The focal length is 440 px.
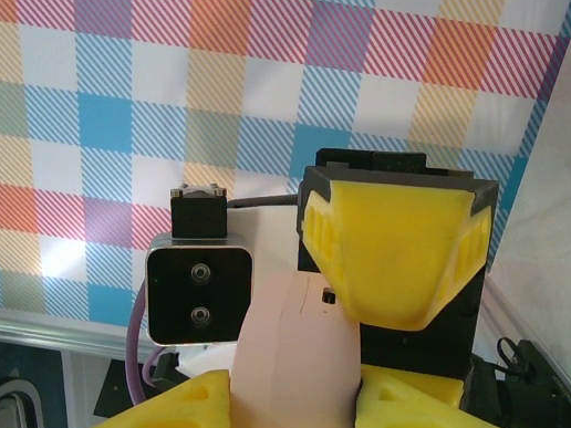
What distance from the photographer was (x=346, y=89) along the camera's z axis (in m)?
0.66

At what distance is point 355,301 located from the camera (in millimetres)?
89

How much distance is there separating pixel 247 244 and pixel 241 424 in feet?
0.33

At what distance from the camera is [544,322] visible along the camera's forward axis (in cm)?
51.7

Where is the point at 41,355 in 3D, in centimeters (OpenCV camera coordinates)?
(-181.7, 105.5, 316.5)

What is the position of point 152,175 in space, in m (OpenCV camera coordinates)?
(-0.223, -0.064, 0.730)

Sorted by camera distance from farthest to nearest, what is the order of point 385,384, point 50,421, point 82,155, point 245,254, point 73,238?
point 50,421 → point 73,238 → point 82,155 → point 245,254 → point 385,384

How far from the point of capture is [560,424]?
0.43m

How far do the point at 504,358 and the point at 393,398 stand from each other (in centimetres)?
56.4

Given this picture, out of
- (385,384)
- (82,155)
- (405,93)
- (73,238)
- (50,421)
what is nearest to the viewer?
(385,384)

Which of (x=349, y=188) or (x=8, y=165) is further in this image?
(x=8, y=165)

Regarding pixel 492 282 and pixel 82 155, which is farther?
pixel 82 155

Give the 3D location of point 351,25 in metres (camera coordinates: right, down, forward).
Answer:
(0.095, -0.270, 0.634)

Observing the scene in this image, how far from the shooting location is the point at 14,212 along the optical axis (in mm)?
777

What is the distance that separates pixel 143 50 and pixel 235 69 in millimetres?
141

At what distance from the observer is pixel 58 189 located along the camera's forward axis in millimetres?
753

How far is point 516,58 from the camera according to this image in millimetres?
634

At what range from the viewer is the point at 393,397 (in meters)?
0.08

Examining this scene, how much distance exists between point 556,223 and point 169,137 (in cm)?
56.3

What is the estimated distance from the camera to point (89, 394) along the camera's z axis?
3344 mm

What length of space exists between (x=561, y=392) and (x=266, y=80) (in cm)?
55.3

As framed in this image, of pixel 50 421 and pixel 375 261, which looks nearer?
pixel 375 261

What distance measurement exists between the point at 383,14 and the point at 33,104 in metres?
0.56
